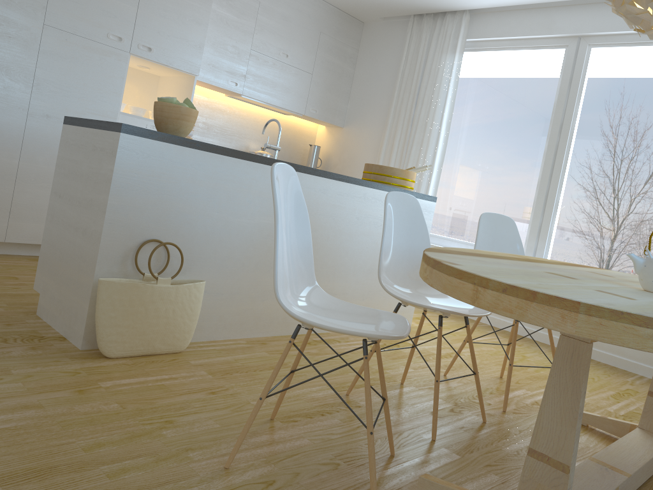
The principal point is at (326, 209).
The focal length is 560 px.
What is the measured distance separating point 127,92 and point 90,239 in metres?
2.71

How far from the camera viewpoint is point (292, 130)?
20.1 ft

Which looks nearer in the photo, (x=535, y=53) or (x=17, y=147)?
(x=17, y=147)

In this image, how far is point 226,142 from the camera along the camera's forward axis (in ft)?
18.2

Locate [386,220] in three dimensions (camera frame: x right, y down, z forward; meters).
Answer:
(0.26, 0.05, 2.44)

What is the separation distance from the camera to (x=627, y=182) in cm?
423

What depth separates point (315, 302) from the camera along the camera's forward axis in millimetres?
1888

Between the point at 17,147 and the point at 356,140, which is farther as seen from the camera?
the point at 356,140

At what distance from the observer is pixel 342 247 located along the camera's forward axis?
339 centimetres

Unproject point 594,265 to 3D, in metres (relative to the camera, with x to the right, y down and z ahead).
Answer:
(2.06, 0.43, 4.33)

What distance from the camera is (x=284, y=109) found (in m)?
5.53

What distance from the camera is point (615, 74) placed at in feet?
14.4

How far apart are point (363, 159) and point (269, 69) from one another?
1358mm

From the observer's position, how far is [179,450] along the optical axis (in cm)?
167

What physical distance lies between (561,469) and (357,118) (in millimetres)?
4847

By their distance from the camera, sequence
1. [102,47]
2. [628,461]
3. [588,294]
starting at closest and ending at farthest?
[588,294] → [628,461] → [102,47]

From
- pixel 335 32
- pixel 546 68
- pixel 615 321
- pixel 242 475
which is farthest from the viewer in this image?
pixel 335 32

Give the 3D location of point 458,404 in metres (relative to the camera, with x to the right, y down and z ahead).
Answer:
(0.60, 0.89, 2.57)

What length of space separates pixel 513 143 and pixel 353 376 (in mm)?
2990

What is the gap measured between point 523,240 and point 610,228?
68 centimetres

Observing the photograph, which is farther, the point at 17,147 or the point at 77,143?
the point at 17,147

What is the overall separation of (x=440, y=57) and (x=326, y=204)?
8.93 feet

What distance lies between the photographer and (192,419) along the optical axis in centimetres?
189
